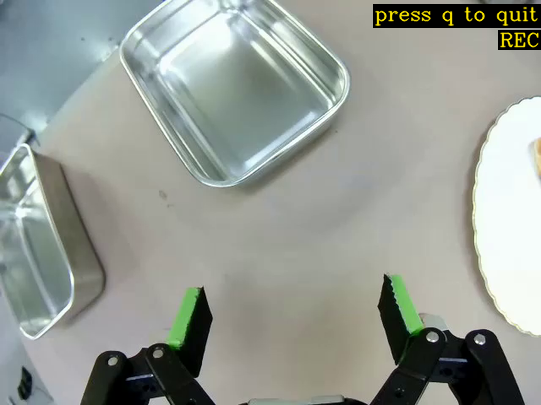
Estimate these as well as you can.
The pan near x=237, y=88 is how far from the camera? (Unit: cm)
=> Approx. 25.0 centimeters
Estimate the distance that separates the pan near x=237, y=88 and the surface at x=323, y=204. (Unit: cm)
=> Approx. 12.2 centimeters
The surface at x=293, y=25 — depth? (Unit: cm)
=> Approx. 20.4 centimeters
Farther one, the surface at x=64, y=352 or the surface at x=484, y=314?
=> The surface at x=64, y=352
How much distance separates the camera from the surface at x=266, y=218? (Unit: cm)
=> Approx. 24.7 centimeters
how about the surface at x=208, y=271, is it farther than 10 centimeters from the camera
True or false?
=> True
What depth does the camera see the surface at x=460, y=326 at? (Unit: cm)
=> Approx. 21.0 centimeters
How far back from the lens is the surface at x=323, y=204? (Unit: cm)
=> Approx. 24.0 centimeters
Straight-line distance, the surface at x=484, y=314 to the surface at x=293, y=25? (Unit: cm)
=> Approx. 28.2 centimeters
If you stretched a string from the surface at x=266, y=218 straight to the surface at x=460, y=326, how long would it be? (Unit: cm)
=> Approx. 19.1 centimeters
